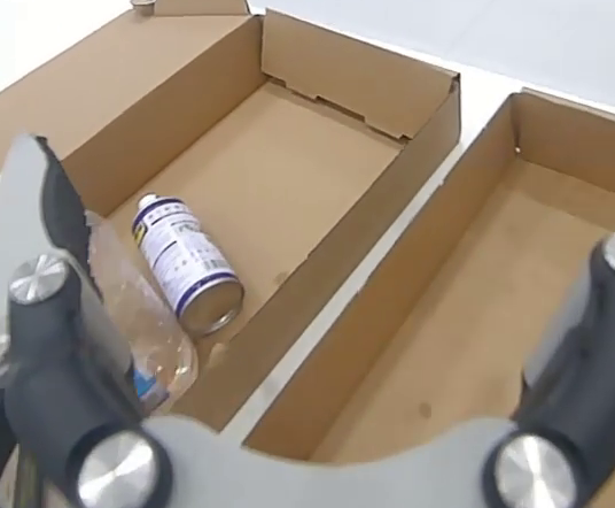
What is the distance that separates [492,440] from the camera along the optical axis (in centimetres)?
6.7

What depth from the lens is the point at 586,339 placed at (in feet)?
0.256

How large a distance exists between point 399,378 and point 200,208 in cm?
20.6

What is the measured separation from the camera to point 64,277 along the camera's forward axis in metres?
0.090

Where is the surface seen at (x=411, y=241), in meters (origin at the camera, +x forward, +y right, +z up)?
(0.328, 0.062, 0.007)

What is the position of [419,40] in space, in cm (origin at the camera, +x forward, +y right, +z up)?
(177.6, 38.9, 71.4)

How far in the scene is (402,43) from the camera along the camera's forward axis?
5.864 feet

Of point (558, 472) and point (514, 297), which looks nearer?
point (558, 472)

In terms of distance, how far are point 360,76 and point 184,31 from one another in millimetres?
211

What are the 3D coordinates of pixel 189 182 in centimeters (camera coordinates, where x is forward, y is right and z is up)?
(46.9, -9.8, 5.9)

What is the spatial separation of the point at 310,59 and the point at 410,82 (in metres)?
0.105

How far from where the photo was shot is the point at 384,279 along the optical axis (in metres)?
0.322

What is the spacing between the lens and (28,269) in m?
0.092

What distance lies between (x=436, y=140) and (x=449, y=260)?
0.285 feet

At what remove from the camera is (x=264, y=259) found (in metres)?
0.412

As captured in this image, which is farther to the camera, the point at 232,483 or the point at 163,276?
the point at 163,276

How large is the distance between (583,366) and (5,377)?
0.261ft

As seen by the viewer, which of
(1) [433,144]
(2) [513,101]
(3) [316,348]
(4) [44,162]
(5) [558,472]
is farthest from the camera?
(1) [433,144]

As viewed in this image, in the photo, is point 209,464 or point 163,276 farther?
point 163,276

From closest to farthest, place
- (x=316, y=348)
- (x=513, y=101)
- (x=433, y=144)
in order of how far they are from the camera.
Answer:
(x=316, y=348) < (x=513, y=101) < (x=433, y=144)

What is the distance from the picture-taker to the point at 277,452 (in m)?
0.303

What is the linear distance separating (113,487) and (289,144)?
42.2 cm

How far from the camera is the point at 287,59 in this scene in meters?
0.481
